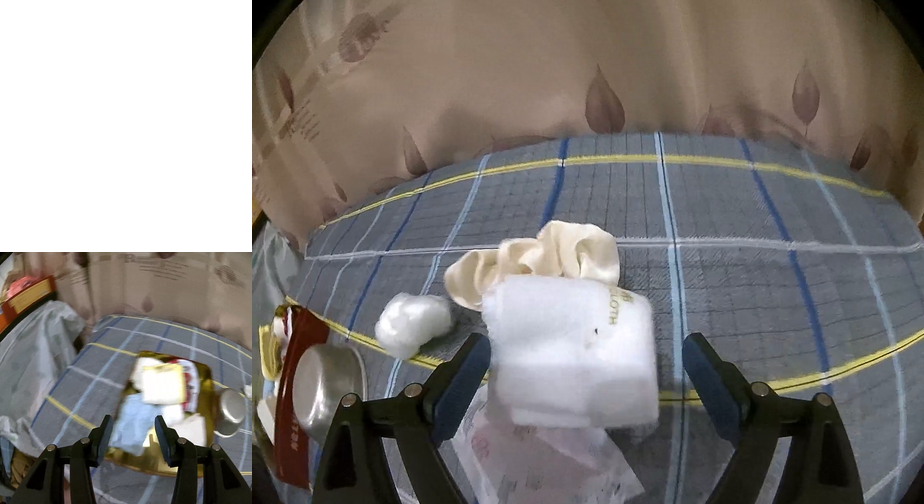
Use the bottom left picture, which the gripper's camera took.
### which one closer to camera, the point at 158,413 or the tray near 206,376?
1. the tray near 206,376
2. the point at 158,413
2

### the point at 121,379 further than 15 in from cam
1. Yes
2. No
2

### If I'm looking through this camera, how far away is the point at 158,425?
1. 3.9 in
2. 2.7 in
1

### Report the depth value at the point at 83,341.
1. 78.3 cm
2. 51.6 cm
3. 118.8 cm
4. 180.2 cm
1

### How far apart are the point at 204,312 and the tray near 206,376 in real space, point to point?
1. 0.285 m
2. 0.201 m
1

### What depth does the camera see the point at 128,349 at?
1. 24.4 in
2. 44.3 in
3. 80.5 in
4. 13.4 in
4

